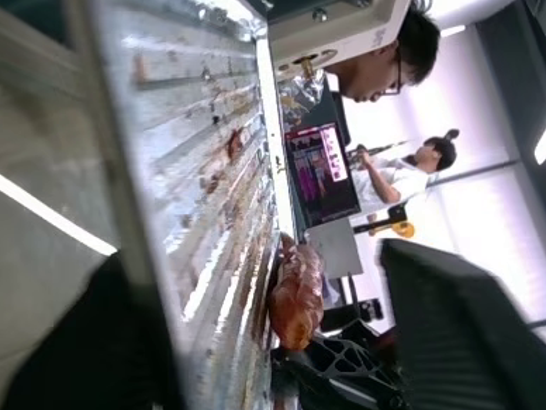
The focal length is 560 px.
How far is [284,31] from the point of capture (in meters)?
0.34

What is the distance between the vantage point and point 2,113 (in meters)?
0.20

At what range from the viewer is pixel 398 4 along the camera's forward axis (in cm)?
33.6

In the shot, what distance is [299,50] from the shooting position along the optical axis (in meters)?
0.34

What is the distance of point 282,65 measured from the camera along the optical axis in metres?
0.35

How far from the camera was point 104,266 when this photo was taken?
74 millimetres

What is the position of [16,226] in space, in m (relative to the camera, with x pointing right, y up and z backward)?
(-0.093, -0.008, -0.195)

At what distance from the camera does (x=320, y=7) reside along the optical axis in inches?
13.55

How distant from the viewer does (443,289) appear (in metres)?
0.08

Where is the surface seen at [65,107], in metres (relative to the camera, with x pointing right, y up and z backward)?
(-0.094, 0.044, -0.245)

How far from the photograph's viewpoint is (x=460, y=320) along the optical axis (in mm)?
74

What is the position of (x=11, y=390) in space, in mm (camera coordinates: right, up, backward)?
(-32, -23, -64)
